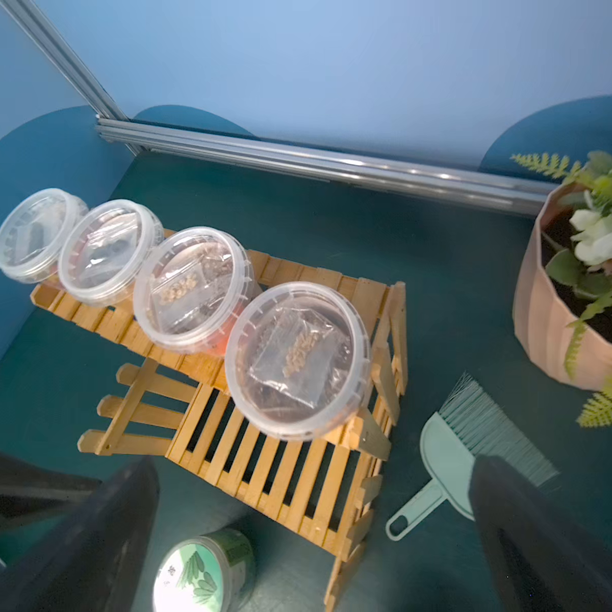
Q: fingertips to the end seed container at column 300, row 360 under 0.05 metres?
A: No.
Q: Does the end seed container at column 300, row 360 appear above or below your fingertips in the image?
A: Above.
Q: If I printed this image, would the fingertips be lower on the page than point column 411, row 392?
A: Yes.
